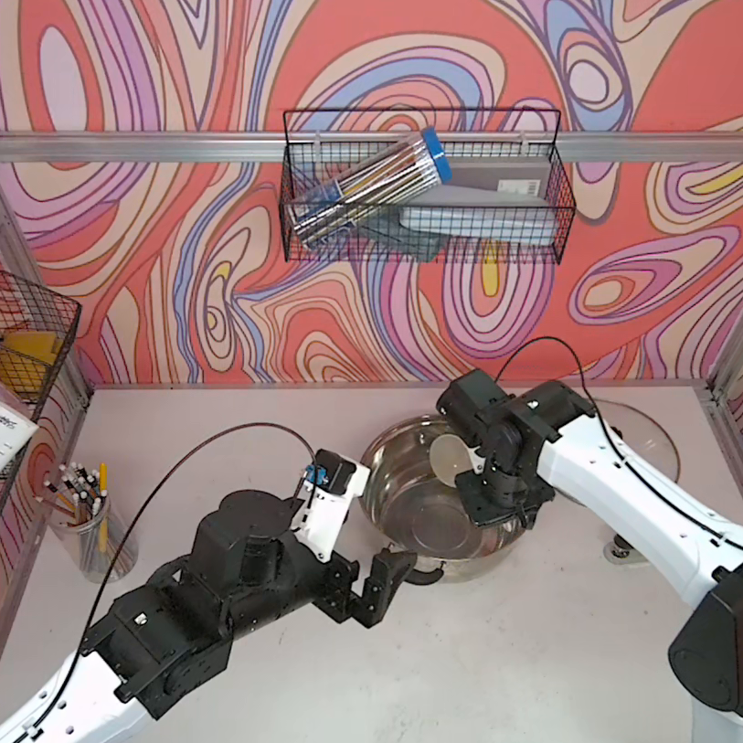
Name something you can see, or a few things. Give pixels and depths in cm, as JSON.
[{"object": "clear pen holder cup", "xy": [79, 507], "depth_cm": 87.4}, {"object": "white grey box in basket", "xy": [483, 198], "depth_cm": 89.7}, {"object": "yellow object in basket", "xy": [23, 358], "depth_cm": 79.1}, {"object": "tube of pencils blue cap", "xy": [319, 217], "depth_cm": 82.2}]
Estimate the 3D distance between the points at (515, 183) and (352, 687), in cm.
70.5
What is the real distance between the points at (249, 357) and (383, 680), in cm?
62.4
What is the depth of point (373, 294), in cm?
113.1
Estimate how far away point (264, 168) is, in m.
0.960
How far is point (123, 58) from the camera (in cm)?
84.9
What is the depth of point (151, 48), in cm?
84.0
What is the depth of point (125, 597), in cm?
51.2
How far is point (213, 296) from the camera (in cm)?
112.4
